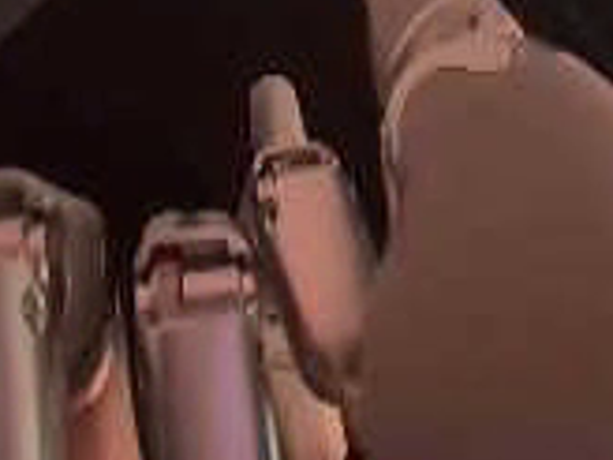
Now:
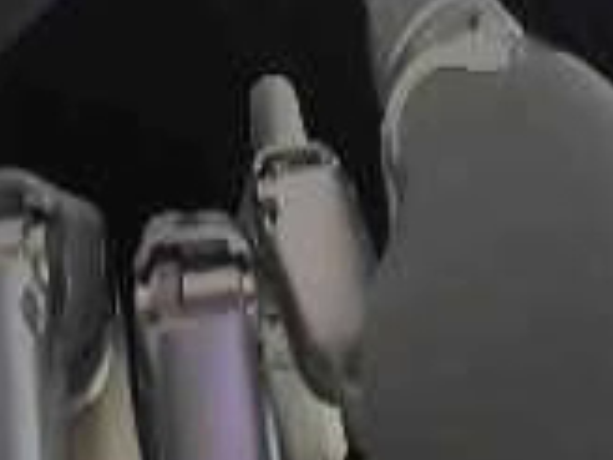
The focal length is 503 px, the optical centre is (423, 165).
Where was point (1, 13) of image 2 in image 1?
out of view
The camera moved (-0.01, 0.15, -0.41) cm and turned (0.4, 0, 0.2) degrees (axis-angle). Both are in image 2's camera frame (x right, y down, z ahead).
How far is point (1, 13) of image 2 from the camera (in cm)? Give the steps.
Same point in image 1: out of view, so can't triangulate
Estimated depth ~ 20.7 cm
